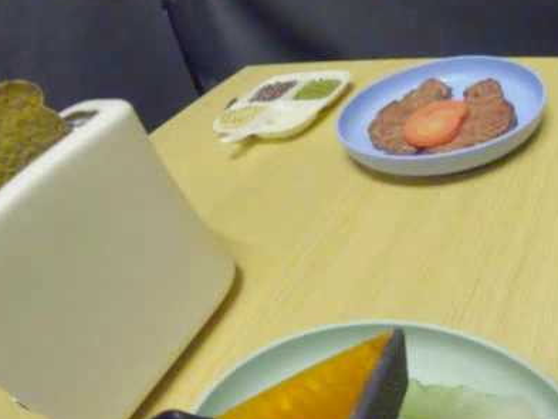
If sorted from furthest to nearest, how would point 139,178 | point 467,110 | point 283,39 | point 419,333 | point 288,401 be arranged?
point 283,39 → point 467,110 → point 139,178 → point 419,333 → point 288,401

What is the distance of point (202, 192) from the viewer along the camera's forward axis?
1.628 feet

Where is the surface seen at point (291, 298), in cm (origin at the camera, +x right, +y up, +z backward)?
(0.5, -7.1, -31.9)

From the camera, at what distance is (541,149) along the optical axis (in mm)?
331

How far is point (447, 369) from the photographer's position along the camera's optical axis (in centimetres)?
20.6

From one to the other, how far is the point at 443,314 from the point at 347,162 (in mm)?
220

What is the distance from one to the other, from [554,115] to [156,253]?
0.368m

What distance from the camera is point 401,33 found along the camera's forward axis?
0.687 meters

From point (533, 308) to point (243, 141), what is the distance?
416 mm

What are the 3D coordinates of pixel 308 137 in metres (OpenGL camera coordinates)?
(0.033, 0.091, -0.508)

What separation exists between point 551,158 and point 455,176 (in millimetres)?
83

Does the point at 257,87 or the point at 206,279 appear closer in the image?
the point at 206,279

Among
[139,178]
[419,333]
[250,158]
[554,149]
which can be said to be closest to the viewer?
[419,333]

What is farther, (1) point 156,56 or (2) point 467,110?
(1) point 156,56

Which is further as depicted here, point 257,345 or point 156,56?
point 156,56

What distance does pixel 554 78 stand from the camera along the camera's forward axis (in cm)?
41.3

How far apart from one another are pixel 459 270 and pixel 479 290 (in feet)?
0.077

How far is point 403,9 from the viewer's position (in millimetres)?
654

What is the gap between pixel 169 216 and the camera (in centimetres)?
29.1

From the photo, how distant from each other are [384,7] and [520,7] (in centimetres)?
23.1

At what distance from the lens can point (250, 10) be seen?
2.777ft

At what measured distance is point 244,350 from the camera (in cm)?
29.9

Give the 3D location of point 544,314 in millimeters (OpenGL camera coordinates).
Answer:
(140, -73, -219)
